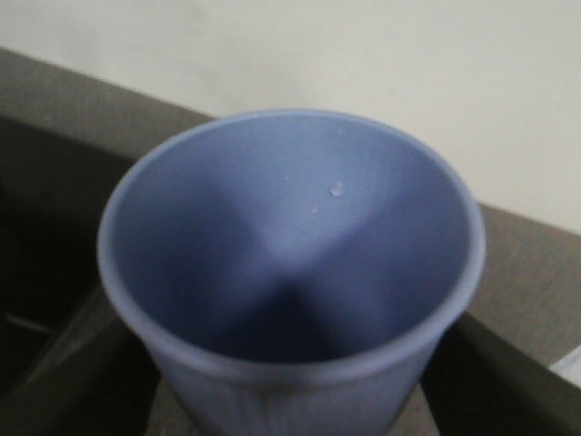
- For alignment with the pale blue ribbed cup, how should the TCP move sideways and vertically in the tool frame (meters)?
- Left by 0.001m; up by 0.010m.
- Would the gripper still be short of the pale blue ribbed cup after advancing 0.011m in the direction it points?
- Yes.
